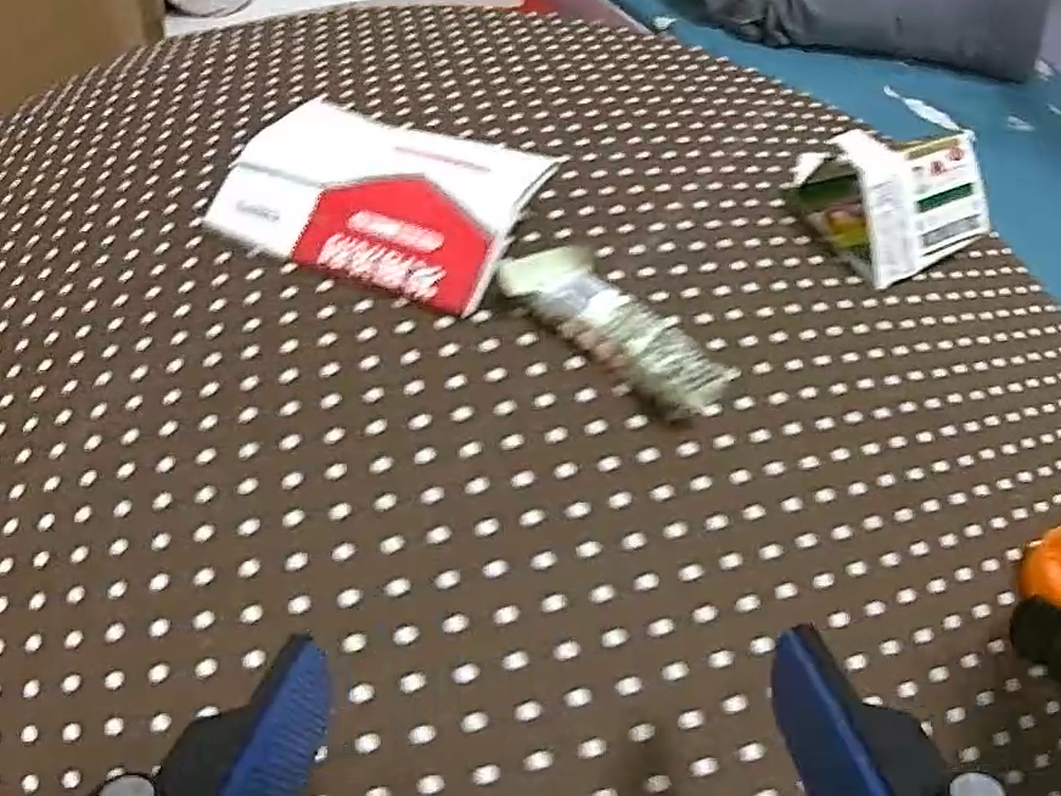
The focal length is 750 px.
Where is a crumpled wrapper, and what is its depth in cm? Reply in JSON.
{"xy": [616, 331], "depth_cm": 21.7}
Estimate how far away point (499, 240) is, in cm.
22.2
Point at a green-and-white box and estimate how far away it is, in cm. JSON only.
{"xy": [902, 203], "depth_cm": 25.2}
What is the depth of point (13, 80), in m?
0.591
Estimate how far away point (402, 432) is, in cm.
19.9
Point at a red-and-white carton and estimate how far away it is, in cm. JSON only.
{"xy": [379, 209], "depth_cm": 22.6}
